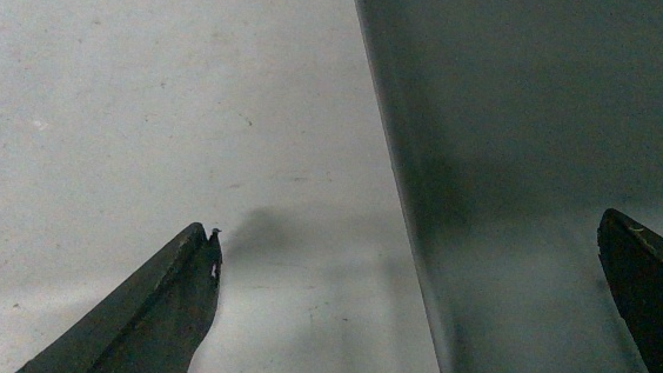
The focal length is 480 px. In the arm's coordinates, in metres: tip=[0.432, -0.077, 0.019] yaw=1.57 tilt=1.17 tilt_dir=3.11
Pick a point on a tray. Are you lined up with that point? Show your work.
Tray: at (544, 28)
Where the gripper would land, going straight down: (394, 245)
Gap right in the picture ≈ 0.054 m
Gap up in the picture ≈ 0.072 m
Picture right, in the arm's axes = (cos(yaw), sin(yaw)) = (cos(1.57), sin(1.57)) = (0.001, 1.000)
Picture up, in the arm's axes = (-sin(yaw), cos(yaw)) = (-1.000, 0.001)
Move = gap right * picture right + gap up * picture up = 0.054 * (0.001, 1.000) + 0.072 * (-1.000, 0.001) = (-0.072, 0.054) m
Goal = tip + move = (0.432, -0.077) + (-0.072, 0.054) = (0.360, -0.023) m
Length of the move = sqrt((-0.072)^2 + 0.054^2) = 0.090 m
Lined up (within 0.02 m)? 0.090 >= 0.02, so no
